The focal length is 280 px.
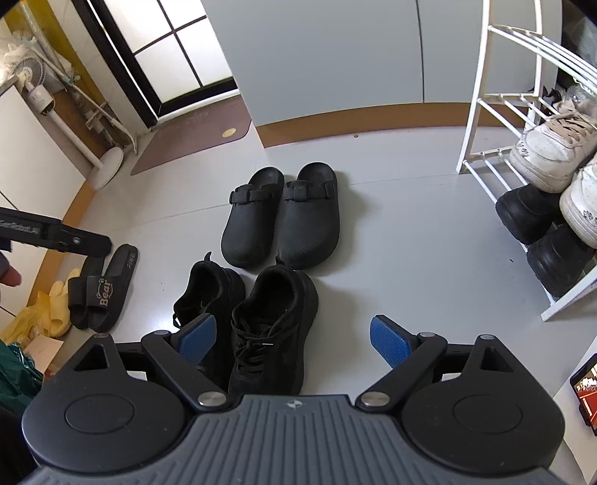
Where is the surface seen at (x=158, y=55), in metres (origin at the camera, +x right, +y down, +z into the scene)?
(-0.646, -0.931, 0.943)

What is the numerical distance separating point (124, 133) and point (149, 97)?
242 millimetres

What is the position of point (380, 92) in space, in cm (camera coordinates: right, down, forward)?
(22.7, -42.8, 62.7)

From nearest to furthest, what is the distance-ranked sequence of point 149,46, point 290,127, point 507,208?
point 507,208 < point 290,127 < point 149,46

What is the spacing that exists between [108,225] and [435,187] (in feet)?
3.58

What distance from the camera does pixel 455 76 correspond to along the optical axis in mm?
538

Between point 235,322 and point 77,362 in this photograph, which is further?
point 235,322

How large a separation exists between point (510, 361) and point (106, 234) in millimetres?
1105

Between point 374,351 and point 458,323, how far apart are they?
0.16 meters

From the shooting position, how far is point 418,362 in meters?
0.07

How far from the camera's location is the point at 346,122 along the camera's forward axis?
73.0 cm

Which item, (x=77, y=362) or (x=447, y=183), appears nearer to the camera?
(x=77, y=362)

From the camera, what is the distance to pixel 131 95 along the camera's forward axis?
42.13 inches

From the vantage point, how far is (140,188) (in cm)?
94.5

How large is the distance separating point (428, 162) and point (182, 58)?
3.766ft

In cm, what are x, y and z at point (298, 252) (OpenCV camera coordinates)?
(0.6, 0.0, 51.5)

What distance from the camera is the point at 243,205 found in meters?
0.58

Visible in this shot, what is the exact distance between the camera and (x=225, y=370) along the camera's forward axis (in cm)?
44.3

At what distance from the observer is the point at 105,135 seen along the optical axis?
1151 mm

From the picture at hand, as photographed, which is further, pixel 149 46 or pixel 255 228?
pixel 149 46

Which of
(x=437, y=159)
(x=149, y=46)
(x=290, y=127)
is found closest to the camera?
(x=437, y=159)

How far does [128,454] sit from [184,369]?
1.36 inches

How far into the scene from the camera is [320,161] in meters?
0.73
